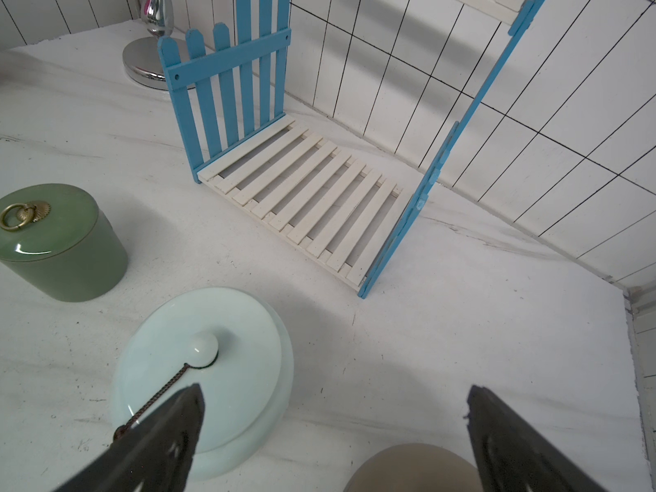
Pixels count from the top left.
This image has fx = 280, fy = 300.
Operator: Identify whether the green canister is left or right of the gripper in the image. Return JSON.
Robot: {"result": "left"}
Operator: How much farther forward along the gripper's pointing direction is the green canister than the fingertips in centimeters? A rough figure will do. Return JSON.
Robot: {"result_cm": 15}
